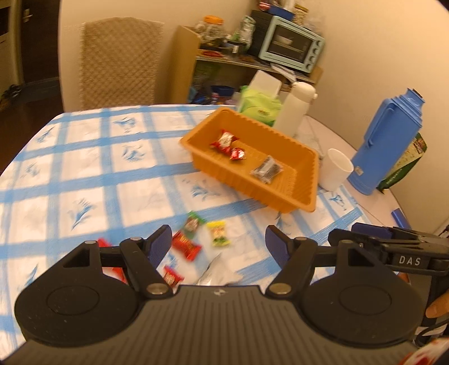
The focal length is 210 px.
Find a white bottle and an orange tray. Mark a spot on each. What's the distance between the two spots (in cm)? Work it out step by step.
White bottle: pixel (295, 108), depth ≈ 50.1 cm
Orange tray: pixel (306, 168), depth ≈ 46.3 cm
Offset in the image plane ≈ 16.0 cm
Depth offset = 50.1 - 46.3 = 3.8 cm
Straight-line distance = √(offset in the image plane² + depth offset²) = √(16.0² + 3.8²) = 16.4 cm
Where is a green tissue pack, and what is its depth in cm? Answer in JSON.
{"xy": [259, 105], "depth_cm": 58.8}
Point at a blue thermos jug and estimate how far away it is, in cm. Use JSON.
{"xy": [389, 143], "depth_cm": 43.4}
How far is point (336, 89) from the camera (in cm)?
111.3
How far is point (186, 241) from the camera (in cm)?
29.3
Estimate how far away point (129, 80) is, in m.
0.965
